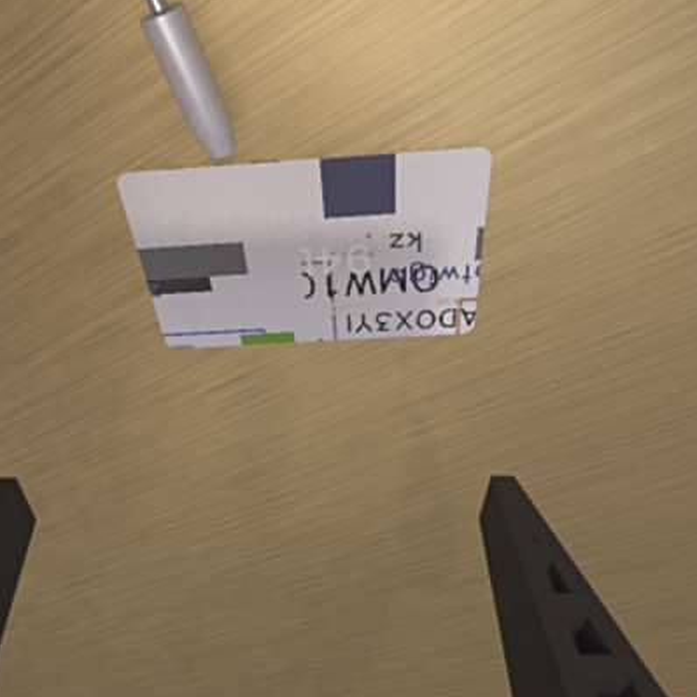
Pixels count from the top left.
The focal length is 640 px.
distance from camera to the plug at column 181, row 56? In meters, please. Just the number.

0.119

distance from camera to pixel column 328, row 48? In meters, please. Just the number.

0.128

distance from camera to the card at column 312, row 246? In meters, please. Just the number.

0.158

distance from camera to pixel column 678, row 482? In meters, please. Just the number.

0.226

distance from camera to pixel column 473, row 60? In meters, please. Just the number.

0.131

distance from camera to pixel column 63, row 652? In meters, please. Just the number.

0.308

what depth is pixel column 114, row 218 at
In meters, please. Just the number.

0.152

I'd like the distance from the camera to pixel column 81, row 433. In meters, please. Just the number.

0.203

